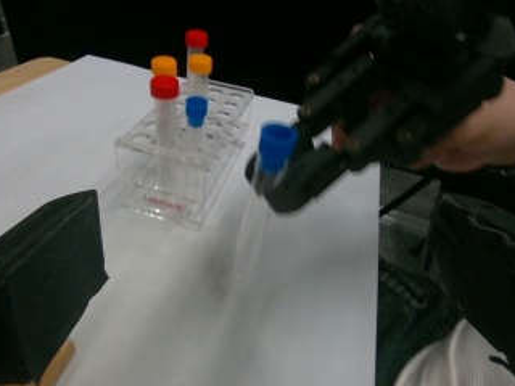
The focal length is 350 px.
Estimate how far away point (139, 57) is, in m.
1.166
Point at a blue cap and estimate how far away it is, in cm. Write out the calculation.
Pixel: (279, 132)
Edge pixels: (278, 123), (278, 171)
Apparent size = 171 - 123 = 48 px
Actual size ≈ 2.2 cm
Distance from the camera = focal length × actual size / apparent size = 350 × 2.2 / 48 = 16.0 cm
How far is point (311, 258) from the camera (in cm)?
30.4
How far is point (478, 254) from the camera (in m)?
0.073
